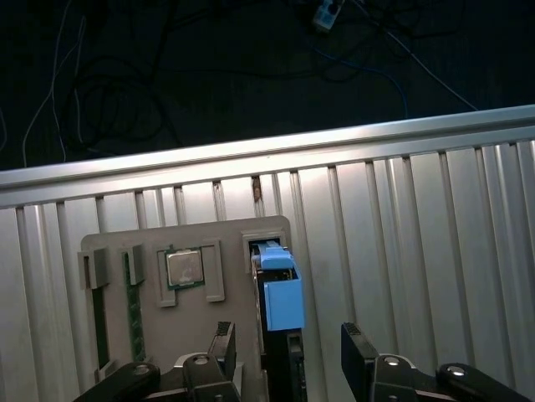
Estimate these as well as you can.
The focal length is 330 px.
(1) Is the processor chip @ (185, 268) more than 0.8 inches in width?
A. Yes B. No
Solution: A.
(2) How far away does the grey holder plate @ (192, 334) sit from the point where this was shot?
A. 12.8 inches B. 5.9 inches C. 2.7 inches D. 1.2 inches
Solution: A.
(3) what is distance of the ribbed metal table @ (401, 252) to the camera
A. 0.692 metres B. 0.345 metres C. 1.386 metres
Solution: B.
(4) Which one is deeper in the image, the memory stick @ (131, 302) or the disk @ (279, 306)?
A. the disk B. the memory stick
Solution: B.
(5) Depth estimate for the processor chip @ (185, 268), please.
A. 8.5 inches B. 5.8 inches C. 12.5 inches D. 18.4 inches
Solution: C.
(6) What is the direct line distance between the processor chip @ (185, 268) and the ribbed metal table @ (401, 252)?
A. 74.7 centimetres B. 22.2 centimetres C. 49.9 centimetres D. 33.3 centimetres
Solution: B.
